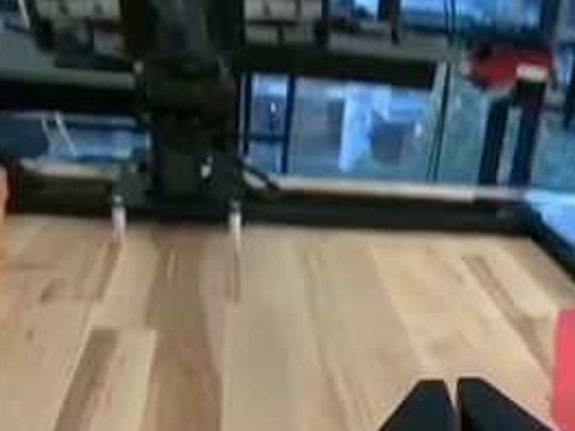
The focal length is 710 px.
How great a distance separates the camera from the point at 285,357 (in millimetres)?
479

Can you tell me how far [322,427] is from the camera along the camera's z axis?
40.3cm

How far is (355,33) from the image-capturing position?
117.1 centimetres

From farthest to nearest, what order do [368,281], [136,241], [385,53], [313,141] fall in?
[313,141]
[385,53]
[136,241]
[368,281]

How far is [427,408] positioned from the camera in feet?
0.29

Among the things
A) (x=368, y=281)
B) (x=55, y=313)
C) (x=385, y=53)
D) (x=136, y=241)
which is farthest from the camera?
(x=385, y=53)

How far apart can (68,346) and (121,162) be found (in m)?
0.41

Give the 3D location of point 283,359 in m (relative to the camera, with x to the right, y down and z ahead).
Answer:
(-0.002, 0.097, 0.475)

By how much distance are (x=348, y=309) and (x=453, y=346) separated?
0.09 m

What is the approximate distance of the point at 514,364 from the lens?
1.584ft

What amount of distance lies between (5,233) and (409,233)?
380 millimetres

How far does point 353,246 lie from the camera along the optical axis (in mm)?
690

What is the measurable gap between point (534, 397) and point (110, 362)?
10.83 inches

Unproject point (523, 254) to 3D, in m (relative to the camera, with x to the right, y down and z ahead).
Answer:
(0.239, 0.039, 0.693)

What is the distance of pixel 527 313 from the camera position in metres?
0.56

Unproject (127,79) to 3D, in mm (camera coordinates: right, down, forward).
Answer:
(-219, -188, 1065)

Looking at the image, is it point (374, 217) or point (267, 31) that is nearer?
point (267, 31)

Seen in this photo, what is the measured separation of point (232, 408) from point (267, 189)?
392mm

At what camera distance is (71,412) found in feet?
1.34

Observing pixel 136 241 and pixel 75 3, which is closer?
pixel 75 3

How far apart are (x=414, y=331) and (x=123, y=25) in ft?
0.94

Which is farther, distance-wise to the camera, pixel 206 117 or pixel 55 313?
pixel 206 117

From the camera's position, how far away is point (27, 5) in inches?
18.45
